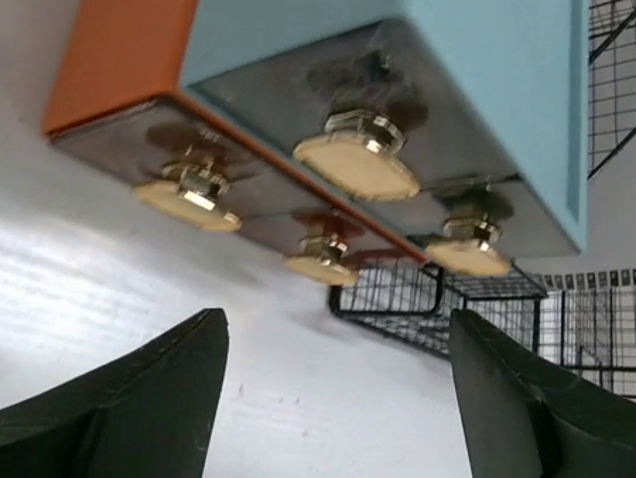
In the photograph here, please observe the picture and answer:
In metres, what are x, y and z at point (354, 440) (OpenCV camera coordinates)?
(0.022, 0.125, 0.337)

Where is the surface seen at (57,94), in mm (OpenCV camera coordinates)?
(-91, -50, 200)

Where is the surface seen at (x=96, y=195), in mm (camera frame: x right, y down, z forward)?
(-84, -16, 216)

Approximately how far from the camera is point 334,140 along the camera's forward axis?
0.470ft

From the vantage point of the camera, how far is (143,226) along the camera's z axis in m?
0.232

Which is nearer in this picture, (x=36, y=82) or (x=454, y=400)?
(x=36, y=82)

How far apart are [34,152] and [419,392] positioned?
1.013ft

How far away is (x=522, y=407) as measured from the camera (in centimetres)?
8.2

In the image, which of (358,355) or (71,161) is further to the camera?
(358,355)

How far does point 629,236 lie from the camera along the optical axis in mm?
369

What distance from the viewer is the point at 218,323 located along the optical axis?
0.144 m

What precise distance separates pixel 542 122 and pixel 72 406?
0.572 ft

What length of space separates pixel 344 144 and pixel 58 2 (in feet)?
0.447

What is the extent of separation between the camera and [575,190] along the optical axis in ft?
0.730

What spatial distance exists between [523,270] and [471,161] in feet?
0.811

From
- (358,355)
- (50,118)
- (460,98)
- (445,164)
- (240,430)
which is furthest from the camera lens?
(358,355)

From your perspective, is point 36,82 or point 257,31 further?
point 36,82

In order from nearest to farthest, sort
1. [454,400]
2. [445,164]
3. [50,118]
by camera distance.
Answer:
1. [445,164]
2. [50,118]
3. [454,400]

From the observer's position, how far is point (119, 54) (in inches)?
7.02

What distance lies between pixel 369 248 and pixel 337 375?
0.105 m

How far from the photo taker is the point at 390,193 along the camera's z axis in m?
0.167

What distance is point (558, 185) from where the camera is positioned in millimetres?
208

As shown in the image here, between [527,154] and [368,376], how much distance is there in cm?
21.8
